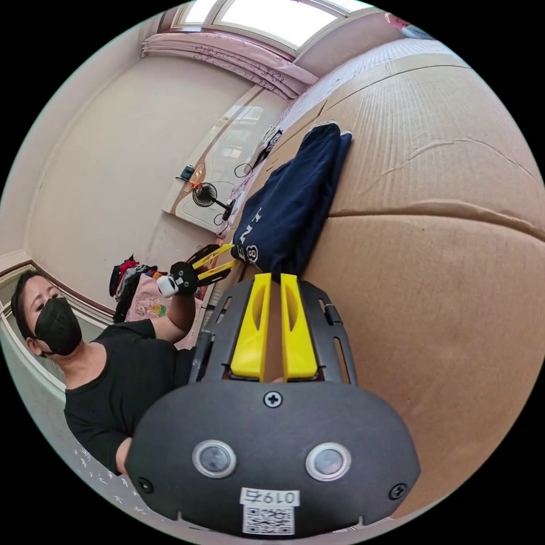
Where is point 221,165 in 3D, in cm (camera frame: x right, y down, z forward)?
(-44.5, -96.9, 114.5)

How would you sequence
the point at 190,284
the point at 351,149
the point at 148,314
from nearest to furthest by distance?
the point at 351,149 < the point at 190,284 < the point at 148,314

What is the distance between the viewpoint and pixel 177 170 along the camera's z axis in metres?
1.08

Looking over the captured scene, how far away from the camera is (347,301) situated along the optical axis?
13.1 cm

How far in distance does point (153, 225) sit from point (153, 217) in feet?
0.23

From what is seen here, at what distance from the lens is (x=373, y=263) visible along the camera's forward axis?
0.12m

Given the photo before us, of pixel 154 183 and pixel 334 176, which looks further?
pixel 154 183

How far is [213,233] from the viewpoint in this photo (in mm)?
1328

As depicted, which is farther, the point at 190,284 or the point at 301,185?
the point at 190,284

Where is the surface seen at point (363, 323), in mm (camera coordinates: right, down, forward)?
(74, 37, 113)

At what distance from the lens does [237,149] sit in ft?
3.82

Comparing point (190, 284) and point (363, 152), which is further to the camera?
point (190, 284)

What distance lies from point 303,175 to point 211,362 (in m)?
0.24

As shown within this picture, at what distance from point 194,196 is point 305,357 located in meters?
1.21

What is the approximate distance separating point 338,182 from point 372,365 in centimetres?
21.7

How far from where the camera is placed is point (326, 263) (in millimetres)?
168

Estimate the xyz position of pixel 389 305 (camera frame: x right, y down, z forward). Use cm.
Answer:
(8.9, 2.2, 10.0)

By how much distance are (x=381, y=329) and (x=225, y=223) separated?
1046 millimetres

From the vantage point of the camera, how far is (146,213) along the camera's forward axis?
3.517 feet

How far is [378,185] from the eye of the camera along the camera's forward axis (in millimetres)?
131

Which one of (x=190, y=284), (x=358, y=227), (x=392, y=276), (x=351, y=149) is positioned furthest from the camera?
(x=190, y=284)

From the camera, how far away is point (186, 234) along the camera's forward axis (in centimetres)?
125.0
